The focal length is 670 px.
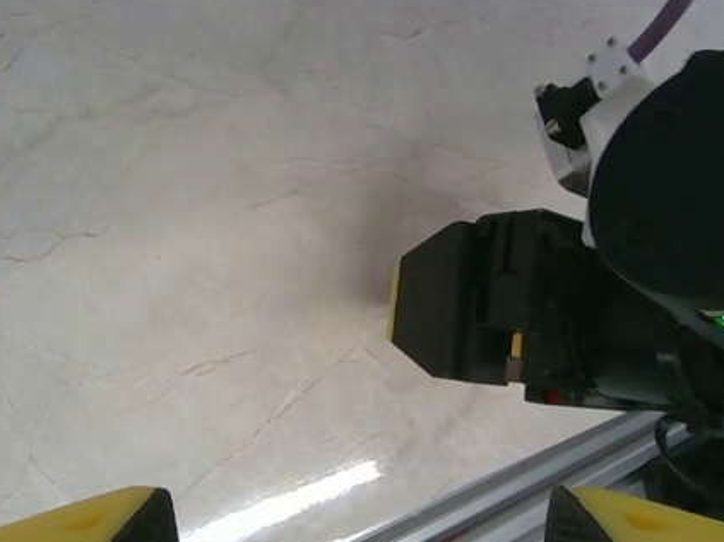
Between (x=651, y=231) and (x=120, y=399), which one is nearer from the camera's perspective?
(x=651, y=231)

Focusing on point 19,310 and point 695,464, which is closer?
point 19,310

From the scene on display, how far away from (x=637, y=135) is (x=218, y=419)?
0.20 m

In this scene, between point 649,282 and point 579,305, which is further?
point 579,305

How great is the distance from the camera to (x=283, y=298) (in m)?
0.30

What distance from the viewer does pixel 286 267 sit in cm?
30.3

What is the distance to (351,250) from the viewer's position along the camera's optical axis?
32.1 centimetres

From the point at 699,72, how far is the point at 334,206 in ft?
0.64

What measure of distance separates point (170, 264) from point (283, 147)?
75 mm

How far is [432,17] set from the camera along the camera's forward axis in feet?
1.18

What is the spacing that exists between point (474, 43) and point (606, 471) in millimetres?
260

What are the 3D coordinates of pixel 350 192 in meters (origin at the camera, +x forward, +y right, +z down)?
(0.324, -0.006, -0.038)

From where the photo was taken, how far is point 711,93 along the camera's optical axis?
0.14 m

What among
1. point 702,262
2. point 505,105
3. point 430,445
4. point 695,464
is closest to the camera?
point 702,262

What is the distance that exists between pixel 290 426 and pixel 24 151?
0.511 feet

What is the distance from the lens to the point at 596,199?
15.2 cm

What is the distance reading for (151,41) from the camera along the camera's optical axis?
0.916ft

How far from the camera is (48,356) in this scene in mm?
249

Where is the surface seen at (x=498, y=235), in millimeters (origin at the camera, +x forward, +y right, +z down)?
(246, 50, -13)

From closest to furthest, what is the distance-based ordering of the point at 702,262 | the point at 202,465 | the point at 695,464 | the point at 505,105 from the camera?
the point at 702,262
the point at 202,465
the point at 505,105
the point at 695,464

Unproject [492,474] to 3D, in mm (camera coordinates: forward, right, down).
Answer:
(354, 69, 107)

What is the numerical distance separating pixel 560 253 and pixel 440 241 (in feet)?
0.16

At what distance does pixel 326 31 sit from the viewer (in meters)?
0.32
